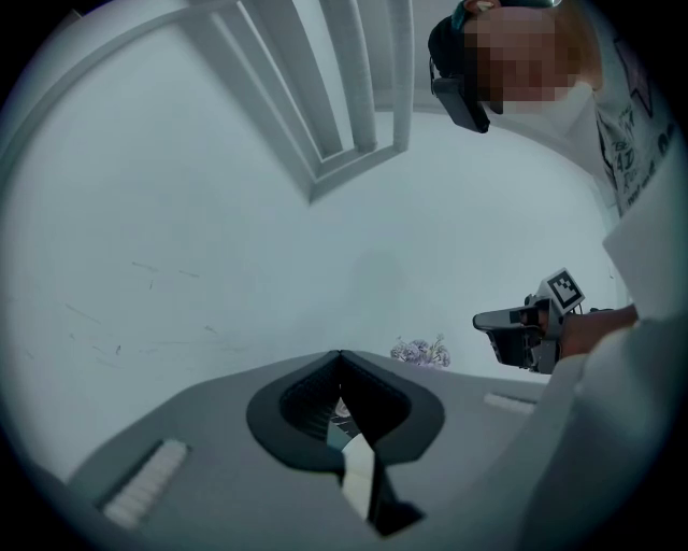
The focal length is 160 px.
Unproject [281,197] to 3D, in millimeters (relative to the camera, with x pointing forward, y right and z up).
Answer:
(621, -256, 319)

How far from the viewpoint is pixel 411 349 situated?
407mm

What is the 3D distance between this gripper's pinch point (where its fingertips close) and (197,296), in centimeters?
43.8

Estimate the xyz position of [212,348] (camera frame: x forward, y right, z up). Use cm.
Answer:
(37.0, -37.5, -21.7)

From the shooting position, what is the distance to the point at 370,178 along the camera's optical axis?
31.87 inches

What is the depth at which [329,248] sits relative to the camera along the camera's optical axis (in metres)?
0.77

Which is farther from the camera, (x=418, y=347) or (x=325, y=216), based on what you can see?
(x=325, y=216)

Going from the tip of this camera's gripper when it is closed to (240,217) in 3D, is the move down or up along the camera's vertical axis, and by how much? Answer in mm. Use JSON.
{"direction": "up", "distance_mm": 226}

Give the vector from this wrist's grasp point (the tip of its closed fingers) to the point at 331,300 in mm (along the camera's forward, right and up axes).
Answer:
(601, -55, -69)

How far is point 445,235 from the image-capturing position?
64.9cm

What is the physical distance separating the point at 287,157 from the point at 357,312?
74.4 centimetres

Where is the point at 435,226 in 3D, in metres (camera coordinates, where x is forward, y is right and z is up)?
(0.667, 0.430, 0.215)

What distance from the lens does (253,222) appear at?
19.59 inches

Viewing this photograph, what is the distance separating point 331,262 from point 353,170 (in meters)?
0.56

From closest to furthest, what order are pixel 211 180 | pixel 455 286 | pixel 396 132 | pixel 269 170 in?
pixel 211 180
pixel 269 170
pixel 455 286
pixel 396 132

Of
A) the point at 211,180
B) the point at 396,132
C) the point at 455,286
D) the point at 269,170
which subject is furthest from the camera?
the point at 396,132

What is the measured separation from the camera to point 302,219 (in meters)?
0.82

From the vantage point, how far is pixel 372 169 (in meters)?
0.82

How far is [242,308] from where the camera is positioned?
1.602 ft

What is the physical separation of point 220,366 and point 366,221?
2.680 ft

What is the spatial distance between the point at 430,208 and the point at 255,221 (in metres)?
0.76

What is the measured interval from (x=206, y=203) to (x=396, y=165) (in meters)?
0.91

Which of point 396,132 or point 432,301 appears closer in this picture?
point 432,301

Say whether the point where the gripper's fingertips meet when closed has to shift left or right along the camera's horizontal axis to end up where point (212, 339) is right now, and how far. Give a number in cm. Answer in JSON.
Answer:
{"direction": "left", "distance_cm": 38.0}

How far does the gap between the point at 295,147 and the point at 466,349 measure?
116.6cm

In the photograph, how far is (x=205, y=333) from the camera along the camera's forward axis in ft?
1.16

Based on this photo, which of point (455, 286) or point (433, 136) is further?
point (433, 136)
